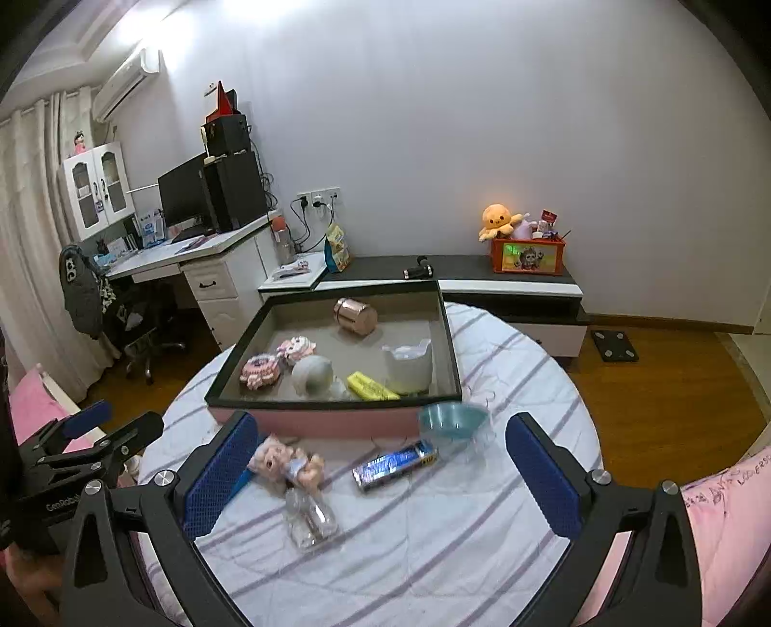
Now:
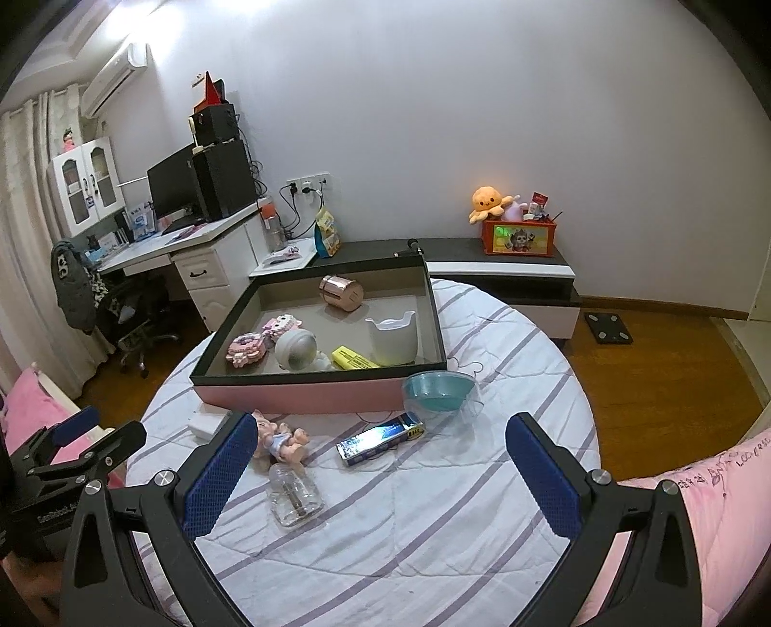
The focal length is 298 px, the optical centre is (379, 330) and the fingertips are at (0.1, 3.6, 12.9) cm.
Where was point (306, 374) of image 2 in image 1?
[323, 402]
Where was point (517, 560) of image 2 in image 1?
[524, 581]
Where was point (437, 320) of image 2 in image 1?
[452, 350]
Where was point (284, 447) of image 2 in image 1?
[301, 473]
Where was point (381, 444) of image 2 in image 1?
[396, 471]
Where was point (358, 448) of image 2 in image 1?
[374, 475]
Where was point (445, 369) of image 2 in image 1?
[459, 401]
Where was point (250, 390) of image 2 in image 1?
[266, 414]
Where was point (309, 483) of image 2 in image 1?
[325, 508]
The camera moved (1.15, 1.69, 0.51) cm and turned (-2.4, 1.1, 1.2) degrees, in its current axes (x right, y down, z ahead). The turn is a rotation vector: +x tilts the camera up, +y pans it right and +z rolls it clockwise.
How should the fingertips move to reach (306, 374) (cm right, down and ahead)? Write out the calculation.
In image 1: (323, 402)
Lens distortion: too large to triangulate
Estimated depth ~ 26.8 cm
Right of the camera = (x - centre x) * depth / focal length = (306 - 379) * 26.8 / 298 = -6.6 cm
Down from the camera = (y - centre y) * depth / focal length = (374 - 330) * 26.8 / 298 = 4.0 cm
From the fingertips = (right, down, depth) - fingertips = (-6.6, 4.0, 26.8) - (0.1, 3.6, 12.9) = (-6.7, 0.4, 13.9) cm
Between the fingers? no
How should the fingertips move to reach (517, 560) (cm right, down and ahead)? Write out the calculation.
In image 1: (524, 581)
Lens distortion: too large to triangulate
Estimated depth ~ 15.3 cm
Right of the camera ~ 10.2 cm
Down from the camera ~ 16.9 cm
From the fingertips = (right, down, depth) - fingertips = (10.2, 16.9, 15.3) - (0.1, 3.6, 12.9) = (10.1, 13.3, 2.4) cm
Between the fingers? no
